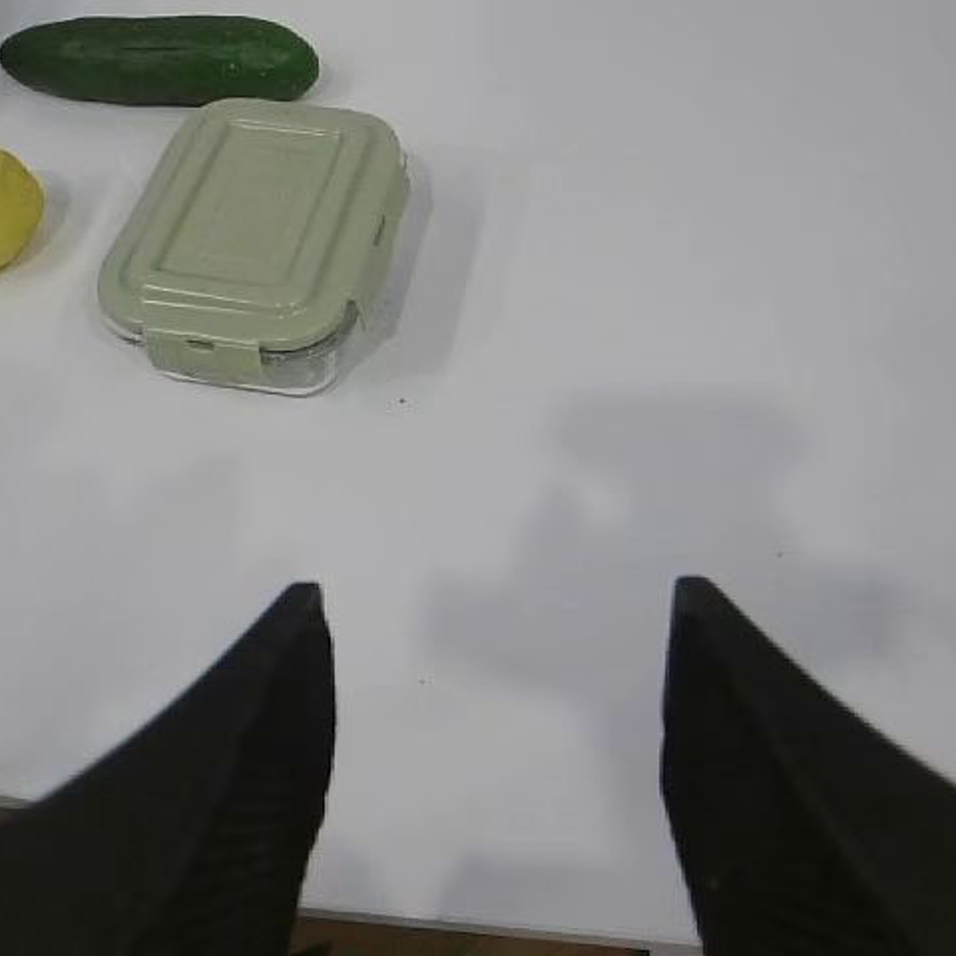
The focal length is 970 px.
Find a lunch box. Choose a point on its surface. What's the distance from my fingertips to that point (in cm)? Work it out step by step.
Where the fingertips would meet: pixel (493, 647), depth ≈ 12.1 cm
Lunch box: pixel (255, 243), depth ≈ 40.0 cm
Forward = object depth - fingertip depth = 40.0 - 12.1 = 27.9 cm
Right of the fingertips ≈ -10.0 cm
Down from the fingertips ≈ -10.6 cm
Total distance = √(forward² + right² + down²) = √(27.9² + (-10.0)² + (-10.6)²) = 31.5 cm
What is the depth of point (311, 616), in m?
0.106
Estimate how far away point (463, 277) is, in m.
0.467
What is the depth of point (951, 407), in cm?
42.2
